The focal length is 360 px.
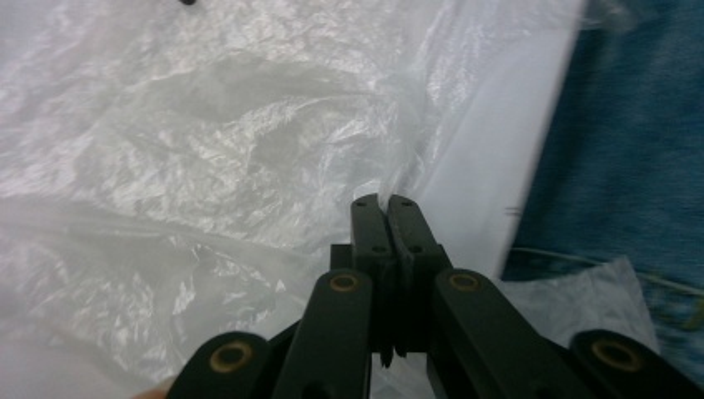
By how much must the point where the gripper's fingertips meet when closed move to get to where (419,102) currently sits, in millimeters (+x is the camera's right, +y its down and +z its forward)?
(12, -39, 3)

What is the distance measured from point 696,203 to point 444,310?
133 millimetres

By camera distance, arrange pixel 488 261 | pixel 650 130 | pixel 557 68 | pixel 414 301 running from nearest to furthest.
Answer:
pixel 414 301, pixel 488 261, pixel 557 68, pixel 650 130

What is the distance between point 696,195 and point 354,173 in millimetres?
130

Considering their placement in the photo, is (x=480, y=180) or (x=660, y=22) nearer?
(x=480, y=180)

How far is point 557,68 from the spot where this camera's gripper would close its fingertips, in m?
0.081

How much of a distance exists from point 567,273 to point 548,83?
7.7 cm

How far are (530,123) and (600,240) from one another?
0.067 m

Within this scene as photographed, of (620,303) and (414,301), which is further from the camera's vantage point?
(620,303)

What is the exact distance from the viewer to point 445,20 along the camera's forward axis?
0.132m

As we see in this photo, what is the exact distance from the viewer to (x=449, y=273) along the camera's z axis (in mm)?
74

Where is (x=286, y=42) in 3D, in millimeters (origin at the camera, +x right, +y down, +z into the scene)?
(-25, -60, 136)

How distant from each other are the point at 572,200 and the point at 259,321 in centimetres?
13.4

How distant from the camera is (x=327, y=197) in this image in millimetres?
117

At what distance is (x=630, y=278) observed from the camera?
0.137 m

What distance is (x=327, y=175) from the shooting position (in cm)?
11.9

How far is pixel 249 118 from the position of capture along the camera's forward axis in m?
0.127

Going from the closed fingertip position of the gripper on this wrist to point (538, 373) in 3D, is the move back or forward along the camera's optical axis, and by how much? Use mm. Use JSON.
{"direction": "back", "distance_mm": 64}

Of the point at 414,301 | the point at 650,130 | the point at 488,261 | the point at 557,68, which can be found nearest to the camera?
the point at 414,301

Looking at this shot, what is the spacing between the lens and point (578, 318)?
0.127 metres

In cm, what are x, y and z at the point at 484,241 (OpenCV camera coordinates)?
(3.7, 1.2, 10.0)

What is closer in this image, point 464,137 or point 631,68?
point 464,137

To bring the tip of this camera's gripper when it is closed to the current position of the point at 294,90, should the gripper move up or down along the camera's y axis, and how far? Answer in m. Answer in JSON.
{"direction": "up", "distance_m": 0.046}

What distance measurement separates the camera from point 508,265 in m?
0.157

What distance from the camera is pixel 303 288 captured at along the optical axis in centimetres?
10.8

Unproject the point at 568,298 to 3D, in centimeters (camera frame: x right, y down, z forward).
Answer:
(8.4, 3.8, 13.9)

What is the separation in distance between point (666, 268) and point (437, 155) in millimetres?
102
